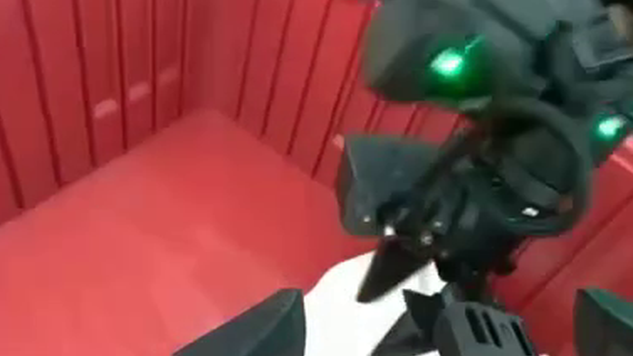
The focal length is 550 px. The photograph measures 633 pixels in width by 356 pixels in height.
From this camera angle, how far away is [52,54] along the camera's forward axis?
36.5 centimetres

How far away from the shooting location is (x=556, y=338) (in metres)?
0.389

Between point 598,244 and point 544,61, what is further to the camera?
point 598,244

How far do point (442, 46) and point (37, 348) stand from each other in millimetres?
315

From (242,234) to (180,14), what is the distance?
0.177m

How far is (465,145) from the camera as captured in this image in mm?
261

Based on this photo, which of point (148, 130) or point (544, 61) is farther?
point (148, 130)

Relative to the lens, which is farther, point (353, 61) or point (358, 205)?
point (353, 61)

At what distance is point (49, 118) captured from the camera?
39.2 centimetres

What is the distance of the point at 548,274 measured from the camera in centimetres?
39.8

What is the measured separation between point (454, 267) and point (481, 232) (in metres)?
0.029

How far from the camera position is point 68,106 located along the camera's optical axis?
0.399 metres

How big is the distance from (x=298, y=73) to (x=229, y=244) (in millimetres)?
152

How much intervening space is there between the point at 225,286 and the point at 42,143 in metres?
0.158

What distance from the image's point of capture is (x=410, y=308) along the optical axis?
0.940 ft

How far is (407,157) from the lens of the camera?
0.279 m

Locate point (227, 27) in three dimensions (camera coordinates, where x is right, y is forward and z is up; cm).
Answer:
(-7.2, 47.7, 12.4)

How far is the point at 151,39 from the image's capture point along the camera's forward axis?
1.423 feet

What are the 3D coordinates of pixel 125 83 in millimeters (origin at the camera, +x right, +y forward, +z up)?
(-140, 431, 69)

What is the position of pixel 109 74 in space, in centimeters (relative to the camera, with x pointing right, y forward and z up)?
(-14.5, 41.6, 7.2)

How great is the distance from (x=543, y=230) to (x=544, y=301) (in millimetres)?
172
